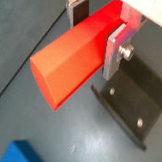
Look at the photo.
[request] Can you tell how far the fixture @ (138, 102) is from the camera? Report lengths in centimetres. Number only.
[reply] 28.5
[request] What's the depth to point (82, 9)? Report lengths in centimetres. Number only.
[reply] 14.1
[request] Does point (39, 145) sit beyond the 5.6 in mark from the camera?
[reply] Yes.
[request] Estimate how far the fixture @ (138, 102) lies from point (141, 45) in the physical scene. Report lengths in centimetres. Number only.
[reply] 10.6
